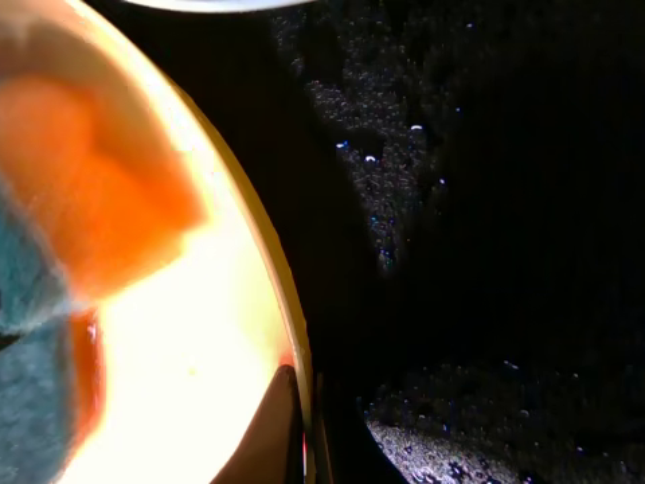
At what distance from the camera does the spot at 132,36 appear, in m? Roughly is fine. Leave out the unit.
0.09
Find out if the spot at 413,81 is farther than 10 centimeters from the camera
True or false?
false
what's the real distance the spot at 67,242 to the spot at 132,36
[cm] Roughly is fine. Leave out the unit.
5
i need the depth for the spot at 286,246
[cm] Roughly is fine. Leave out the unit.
9
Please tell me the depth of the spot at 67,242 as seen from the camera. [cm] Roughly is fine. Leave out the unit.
11
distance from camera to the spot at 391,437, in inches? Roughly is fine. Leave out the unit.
4
